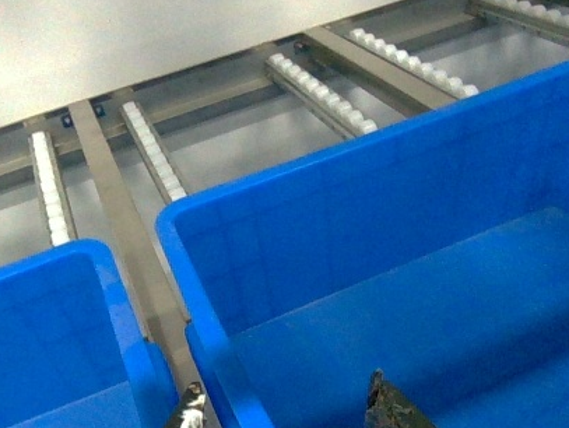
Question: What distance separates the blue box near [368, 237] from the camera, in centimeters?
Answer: It's about 52.9 cm away.

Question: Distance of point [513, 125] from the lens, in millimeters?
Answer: Maybe 534 mm.

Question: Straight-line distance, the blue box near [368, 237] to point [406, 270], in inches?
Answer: 2.6 in

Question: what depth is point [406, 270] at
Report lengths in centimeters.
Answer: The camera is 56.6 cm from point [406, 270].

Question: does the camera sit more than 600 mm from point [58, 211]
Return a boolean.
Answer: true

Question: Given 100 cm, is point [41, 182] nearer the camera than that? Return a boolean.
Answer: true

